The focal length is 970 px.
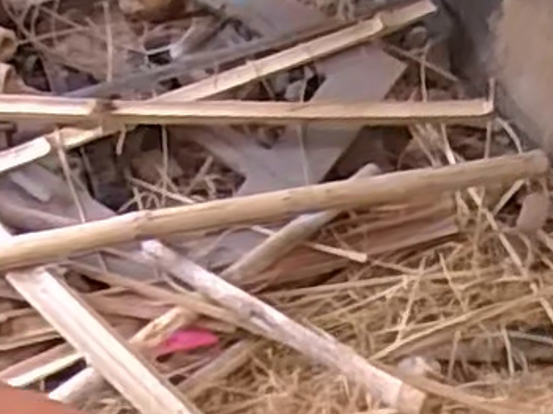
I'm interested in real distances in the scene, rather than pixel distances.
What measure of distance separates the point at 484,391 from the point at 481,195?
9.41 inches

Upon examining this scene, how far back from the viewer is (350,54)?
42.82 inches

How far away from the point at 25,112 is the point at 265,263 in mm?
299

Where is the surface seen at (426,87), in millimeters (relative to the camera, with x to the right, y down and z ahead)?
(181, -143, 1157)

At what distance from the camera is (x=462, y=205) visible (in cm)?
102.2

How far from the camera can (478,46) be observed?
43.84 inches

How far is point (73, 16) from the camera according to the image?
3.779 ft

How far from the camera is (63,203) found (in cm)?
100.2

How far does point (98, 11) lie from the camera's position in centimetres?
113.4

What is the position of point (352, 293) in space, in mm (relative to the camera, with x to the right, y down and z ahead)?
(77, 86, 959)

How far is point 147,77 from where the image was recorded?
1072 mm

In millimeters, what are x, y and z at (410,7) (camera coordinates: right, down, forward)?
(155, -230, 1110)

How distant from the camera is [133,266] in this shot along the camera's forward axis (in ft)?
3.15

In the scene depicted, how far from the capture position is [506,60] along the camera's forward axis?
109.1cm
